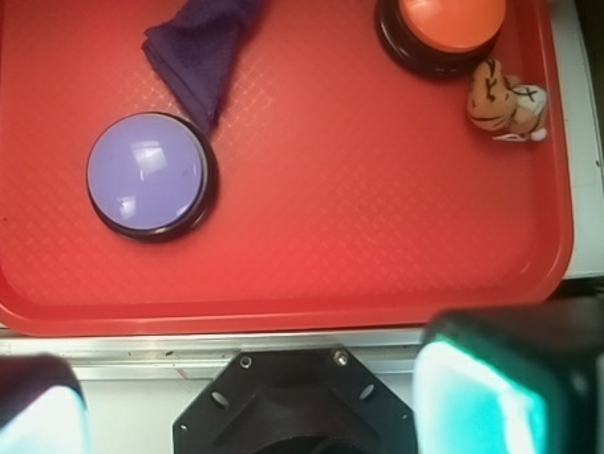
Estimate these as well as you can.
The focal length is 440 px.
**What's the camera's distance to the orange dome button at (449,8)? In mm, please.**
284 millimetres

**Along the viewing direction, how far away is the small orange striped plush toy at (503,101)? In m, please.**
0.285 metres

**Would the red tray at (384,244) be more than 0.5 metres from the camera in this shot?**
no

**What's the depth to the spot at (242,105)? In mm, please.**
296 millimetres

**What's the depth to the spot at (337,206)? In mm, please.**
301 millimetres

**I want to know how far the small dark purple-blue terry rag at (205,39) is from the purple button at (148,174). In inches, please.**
3.9 inches

